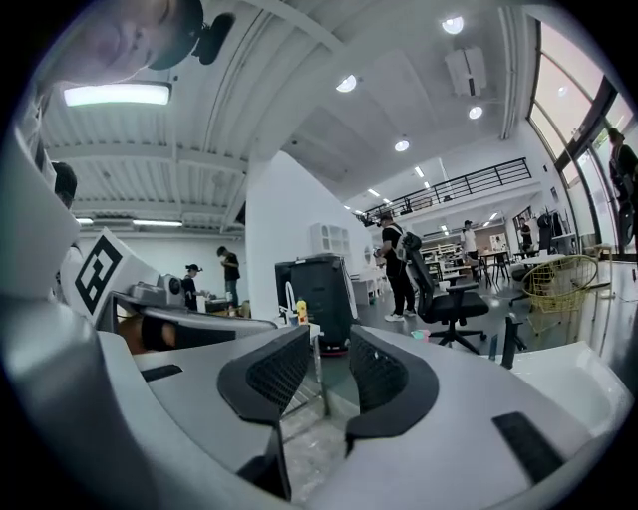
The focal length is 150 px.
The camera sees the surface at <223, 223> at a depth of 315 cm.
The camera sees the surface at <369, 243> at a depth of 459 cm.
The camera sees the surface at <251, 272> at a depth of 139 cm.
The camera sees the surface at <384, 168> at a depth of 564 cm.
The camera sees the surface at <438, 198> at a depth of 449 cm.
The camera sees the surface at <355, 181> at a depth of 652 cm.
